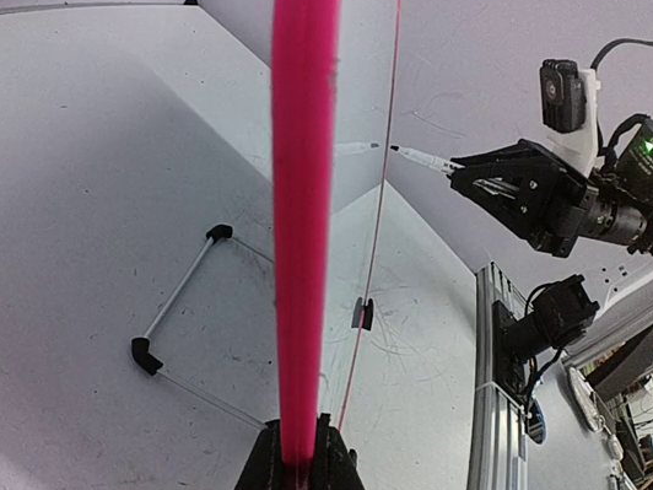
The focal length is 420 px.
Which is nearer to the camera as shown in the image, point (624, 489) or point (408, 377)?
point (408, 377)

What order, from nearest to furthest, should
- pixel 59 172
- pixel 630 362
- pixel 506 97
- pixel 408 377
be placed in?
pixel 59 172 → pixel 408 377 → pixel 506 97 → pixel 630 362

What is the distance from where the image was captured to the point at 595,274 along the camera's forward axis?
0.51m

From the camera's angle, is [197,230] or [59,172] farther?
[197,230]

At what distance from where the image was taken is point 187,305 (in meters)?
0.29

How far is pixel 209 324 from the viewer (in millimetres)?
292

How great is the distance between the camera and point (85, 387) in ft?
0.67

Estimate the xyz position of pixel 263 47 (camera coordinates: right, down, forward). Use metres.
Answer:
(-0.110, -0.352, 0.683)

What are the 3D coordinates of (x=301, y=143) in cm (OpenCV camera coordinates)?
(-0.2, -1.0, 4.1)

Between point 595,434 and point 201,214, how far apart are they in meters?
0.91

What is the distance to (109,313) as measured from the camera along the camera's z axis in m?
0.24

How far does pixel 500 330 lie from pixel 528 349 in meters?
0.06

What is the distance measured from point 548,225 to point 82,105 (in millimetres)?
414

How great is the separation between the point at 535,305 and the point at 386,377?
11.67 inches

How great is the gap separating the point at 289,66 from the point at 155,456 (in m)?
0.24

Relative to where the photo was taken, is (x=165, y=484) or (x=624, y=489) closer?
(x=165, y=484)

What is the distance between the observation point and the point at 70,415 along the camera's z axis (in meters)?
0.19

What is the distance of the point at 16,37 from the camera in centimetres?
30.4

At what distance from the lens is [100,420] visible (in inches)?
7.79

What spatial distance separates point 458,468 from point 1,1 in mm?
721

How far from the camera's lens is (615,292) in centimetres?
48.4

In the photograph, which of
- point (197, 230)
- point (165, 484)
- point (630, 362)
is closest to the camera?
point (165, 484)

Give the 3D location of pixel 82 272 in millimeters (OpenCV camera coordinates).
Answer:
(-160, 19, 243)
